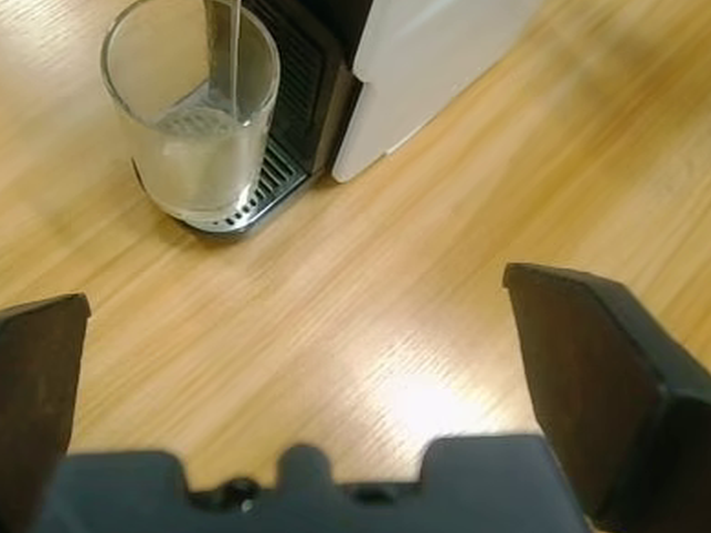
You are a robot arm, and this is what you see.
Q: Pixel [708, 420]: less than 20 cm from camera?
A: Yes.
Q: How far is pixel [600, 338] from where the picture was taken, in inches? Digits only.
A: 4
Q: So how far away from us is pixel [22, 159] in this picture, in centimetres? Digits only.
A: 31
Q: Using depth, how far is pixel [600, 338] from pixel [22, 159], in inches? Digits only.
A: 13
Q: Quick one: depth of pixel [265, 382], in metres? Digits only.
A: 0.30
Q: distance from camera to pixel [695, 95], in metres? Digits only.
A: 0.46
